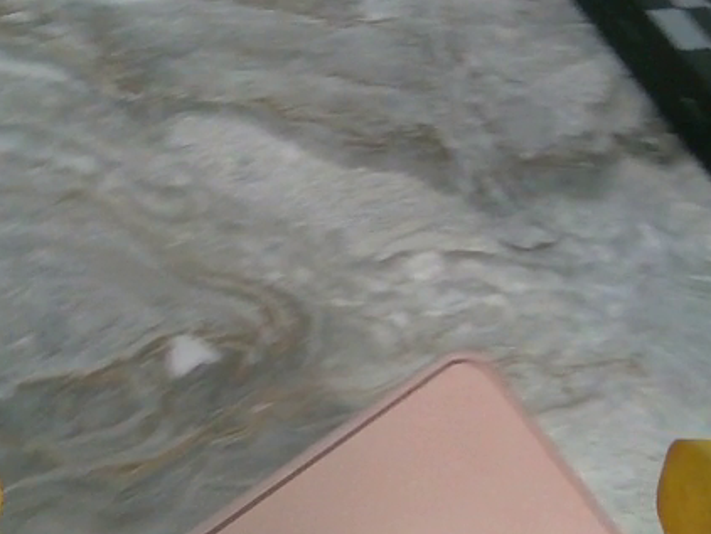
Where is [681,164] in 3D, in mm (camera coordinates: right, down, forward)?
(232, -74, 481)

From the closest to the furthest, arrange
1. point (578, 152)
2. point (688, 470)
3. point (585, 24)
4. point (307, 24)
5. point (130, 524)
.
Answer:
point (688, 470) → point (130, 524) → point (307, 24) → point (578, 152) → point (585, 24)

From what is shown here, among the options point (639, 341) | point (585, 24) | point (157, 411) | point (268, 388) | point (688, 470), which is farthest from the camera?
point (585, 24)

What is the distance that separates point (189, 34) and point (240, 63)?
0.108 feet

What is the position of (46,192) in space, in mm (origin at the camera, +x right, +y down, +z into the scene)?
(-140, -33, 288)

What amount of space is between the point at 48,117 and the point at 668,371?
1.160 feet

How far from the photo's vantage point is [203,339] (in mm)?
285

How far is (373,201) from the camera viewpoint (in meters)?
0.36

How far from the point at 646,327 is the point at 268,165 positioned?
0.764 feet

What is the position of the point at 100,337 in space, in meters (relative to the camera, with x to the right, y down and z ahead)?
(-0.105, 0.029, 0.268)

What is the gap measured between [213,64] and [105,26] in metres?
0.06

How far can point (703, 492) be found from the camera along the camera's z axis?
0.288 ft

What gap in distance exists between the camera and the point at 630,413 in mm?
354

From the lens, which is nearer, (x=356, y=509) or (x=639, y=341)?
(x=356, y=509)

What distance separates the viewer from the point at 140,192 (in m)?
0.31

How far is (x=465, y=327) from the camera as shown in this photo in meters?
0.34

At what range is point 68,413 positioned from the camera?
25.0cm

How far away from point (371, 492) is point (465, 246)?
0.20m

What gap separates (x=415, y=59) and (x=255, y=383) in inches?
9.79

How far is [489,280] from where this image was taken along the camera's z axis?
36.2cm

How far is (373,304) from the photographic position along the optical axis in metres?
0.33

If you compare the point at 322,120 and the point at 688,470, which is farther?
the point at 322,120

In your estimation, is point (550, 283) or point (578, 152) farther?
point (578, 152)
